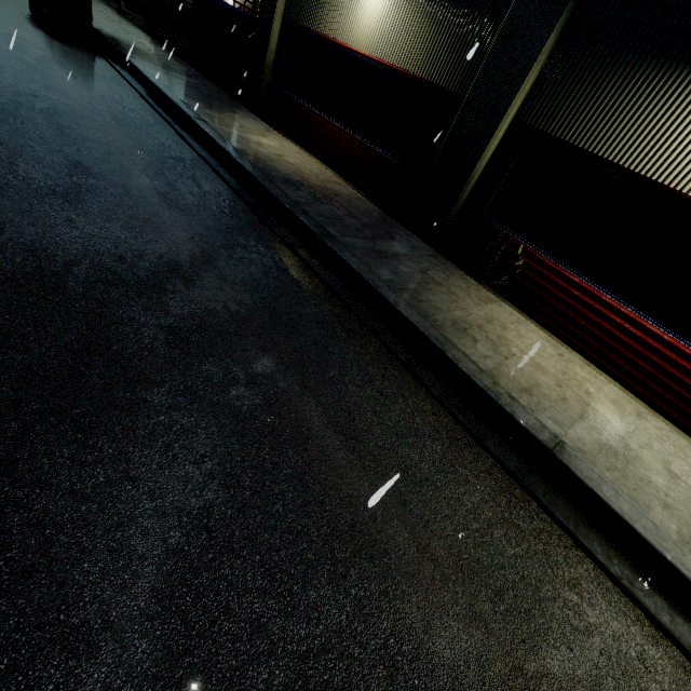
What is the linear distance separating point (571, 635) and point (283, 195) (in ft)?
20.8

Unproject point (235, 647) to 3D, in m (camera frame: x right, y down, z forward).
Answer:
(-0.53, 1.46, 1.67)

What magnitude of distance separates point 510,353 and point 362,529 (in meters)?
3.36

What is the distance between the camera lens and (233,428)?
2551 millimetres

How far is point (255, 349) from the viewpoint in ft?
10.7

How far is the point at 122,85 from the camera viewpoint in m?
8.38

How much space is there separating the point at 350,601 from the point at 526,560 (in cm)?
152

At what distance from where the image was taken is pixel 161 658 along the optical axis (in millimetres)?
1548

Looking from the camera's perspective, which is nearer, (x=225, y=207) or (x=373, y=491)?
(x=373, y=491)

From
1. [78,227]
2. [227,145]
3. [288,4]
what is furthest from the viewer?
[288,4]

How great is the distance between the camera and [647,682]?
2.30m

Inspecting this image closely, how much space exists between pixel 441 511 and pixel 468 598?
0.57 m

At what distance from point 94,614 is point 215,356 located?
1.82m

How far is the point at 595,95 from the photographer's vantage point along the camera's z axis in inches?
207

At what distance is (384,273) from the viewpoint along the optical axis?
512 centimetres

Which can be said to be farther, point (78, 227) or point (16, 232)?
point (78, 227)

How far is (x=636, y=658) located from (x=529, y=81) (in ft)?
24.3

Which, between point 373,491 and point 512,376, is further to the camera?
point 512,376

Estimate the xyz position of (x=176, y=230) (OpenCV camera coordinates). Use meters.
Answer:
(-2.11, -1.44, 4.32)

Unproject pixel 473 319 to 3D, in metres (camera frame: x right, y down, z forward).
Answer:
(1.89, -0.39, 5.11)

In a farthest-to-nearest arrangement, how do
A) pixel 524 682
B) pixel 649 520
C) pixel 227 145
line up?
pixel 227 145, pixel 649 520, pixel 524 682

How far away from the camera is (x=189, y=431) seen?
240cm

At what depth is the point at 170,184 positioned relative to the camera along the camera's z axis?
526 cm
